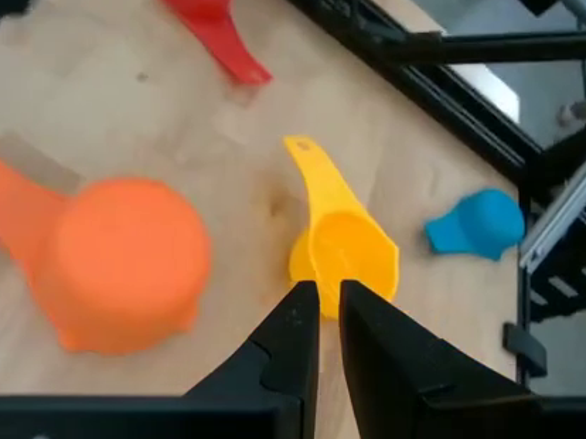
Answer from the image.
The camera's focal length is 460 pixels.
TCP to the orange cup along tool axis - 9.4 centimeters
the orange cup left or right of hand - Left
